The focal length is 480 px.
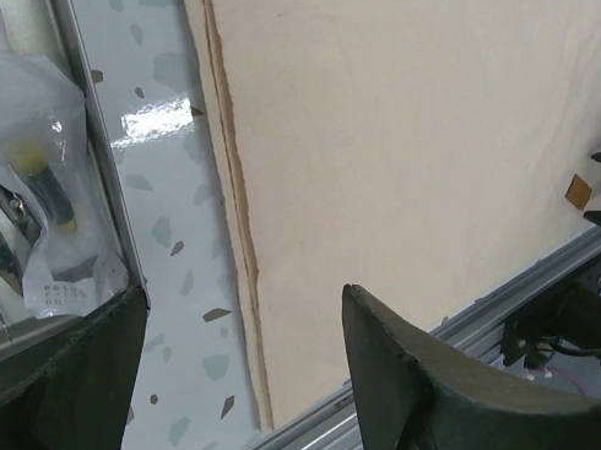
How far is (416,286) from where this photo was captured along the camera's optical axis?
1.253 ft

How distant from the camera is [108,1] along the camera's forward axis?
17.6cm

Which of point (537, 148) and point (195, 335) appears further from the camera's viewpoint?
point (537, 148)

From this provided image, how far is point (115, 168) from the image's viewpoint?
204 millimetres

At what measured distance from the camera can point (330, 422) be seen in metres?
0.397

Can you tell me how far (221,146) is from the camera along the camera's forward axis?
0.227 metres

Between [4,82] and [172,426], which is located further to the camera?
[172,426]

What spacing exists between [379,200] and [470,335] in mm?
236

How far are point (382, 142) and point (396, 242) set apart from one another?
0.081 m

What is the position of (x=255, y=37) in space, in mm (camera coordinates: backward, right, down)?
(-214, -20, -85)

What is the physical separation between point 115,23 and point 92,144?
0.049 metres

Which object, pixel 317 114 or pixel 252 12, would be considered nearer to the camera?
pixel 252 12

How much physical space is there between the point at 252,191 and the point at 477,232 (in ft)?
0.772

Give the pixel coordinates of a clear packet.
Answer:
(37, 172)

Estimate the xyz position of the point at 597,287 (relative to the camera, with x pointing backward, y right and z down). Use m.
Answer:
(-0.626, 0.376, 0.079)

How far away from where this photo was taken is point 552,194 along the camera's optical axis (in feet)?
1.512

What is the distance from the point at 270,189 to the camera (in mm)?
254

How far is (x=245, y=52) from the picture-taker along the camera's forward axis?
0.213 m
